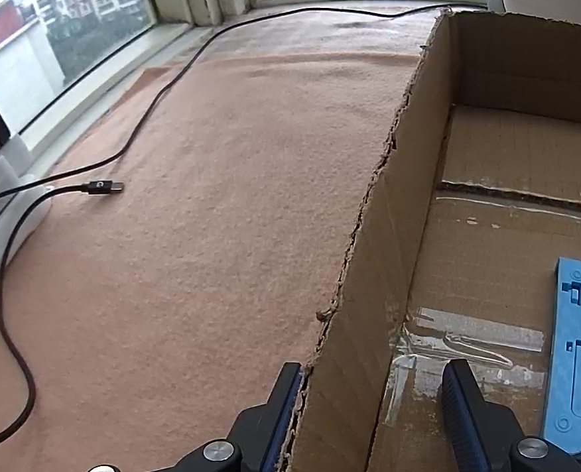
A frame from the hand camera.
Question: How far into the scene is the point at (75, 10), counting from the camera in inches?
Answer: I'd estimate 13.9 inches.

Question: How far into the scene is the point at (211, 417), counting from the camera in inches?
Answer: I'd estimate 5.4 inches.

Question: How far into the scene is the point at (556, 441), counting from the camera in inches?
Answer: I'd estimate 3.4 inches.

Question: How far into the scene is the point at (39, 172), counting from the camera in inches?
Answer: I'd estimate 12.1 inches.

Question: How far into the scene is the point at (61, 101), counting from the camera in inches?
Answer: I'd estimate 14.1 inches.

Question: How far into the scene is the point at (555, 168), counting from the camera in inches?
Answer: I'd estimate 6.7 inches.

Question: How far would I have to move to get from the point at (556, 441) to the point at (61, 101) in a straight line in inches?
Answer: roughly 18.2 inches

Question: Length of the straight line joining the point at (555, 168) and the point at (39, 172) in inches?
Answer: Somewhere around 15.0 inches.

